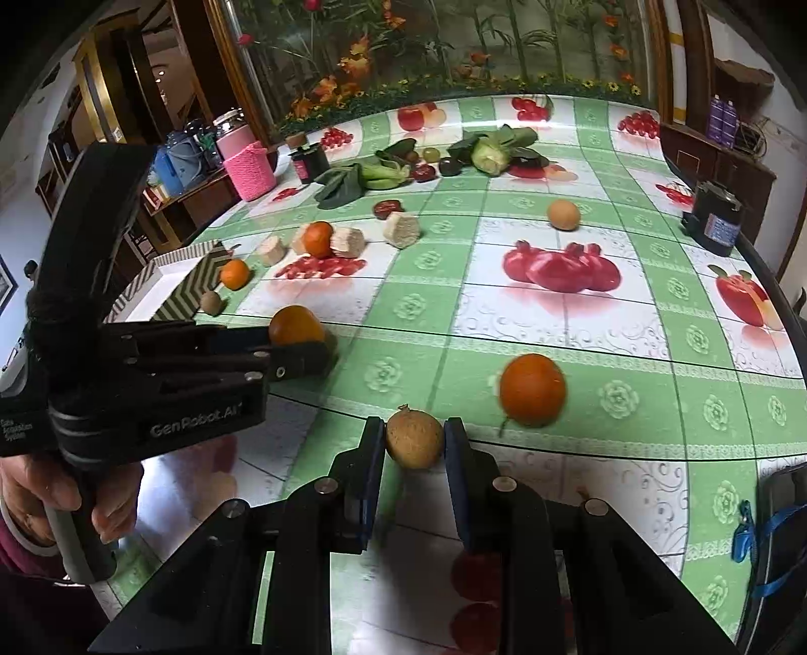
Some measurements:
Operator: Does the rough skin have a width larger than 31 mm?
Robot: no
